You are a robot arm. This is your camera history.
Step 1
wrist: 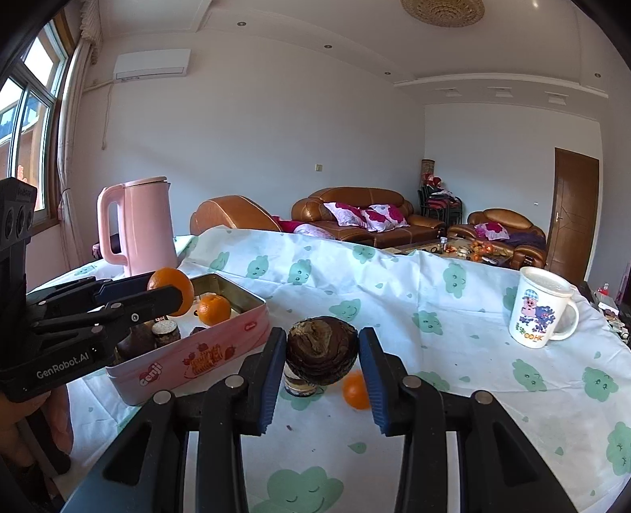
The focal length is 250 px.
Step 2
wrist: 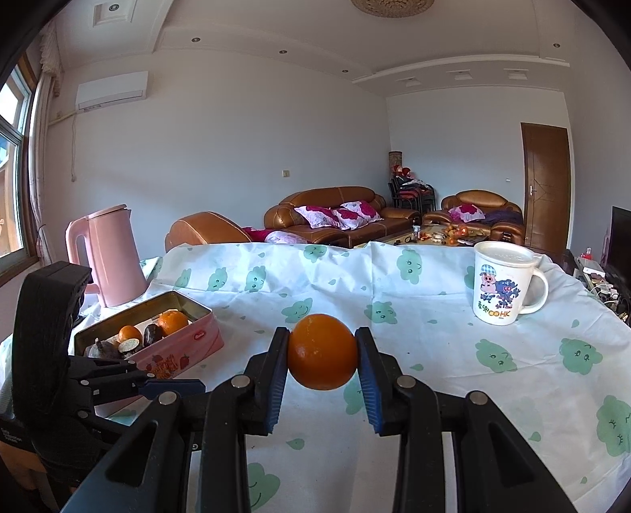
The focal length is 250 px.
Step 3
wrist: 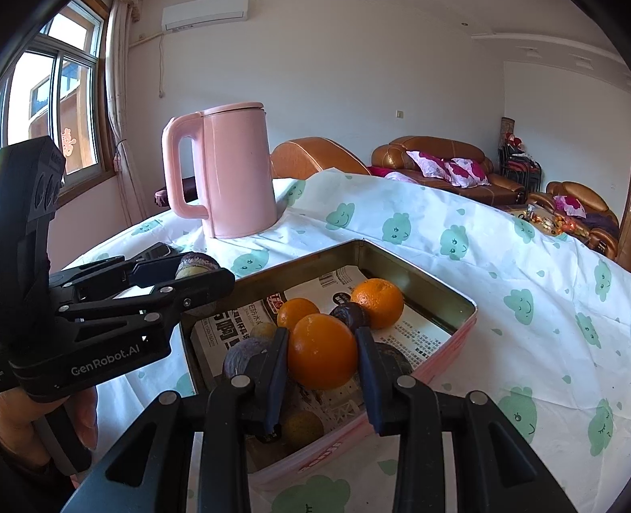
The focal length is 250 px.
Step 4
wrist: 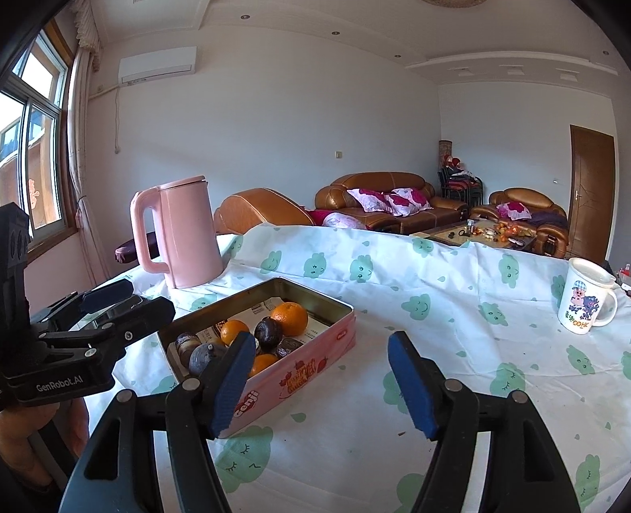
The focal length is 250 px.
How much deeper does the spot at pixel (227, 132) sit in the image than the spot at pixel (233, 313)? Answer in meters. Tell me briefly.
Roughly 1.846 metres farther from the camera.

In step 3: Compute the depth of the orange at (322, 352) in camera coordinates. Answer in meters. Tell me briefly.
It's 0.099 metres away.

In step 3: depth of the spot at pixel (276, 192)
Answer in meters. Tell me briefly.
Somewhere near 0.497 metres.

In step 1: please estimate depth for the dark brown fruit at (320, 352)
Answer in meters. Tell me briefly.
I'd say 0.109 metres.

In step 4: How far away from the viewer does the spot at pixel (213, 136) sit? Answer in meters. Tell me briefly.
Looks like 2.103 metres.

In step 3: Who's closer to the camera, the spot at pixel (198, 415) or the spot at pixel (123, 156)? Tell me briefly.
The spot at pixel (198, 415) is closest.

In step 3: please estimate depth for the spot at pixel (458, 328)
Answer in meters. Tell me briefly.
0.181 metres or so.

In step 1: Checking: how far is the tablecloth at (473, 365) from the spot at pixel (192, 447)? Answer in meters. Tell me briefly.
It's about 0.292 metres.

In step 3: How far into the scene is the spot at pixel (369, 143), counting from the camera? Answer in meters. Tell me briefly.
Maybe 2.492 metres.

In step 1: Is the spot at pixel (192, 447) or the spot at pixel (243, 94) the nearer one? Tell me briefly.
Closer: the spot at pixel (192, 447)

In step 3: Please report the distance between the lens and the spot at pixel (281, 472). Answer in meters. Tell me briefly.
The spot at pixel (281, 472) sits about 0.078 metres away.

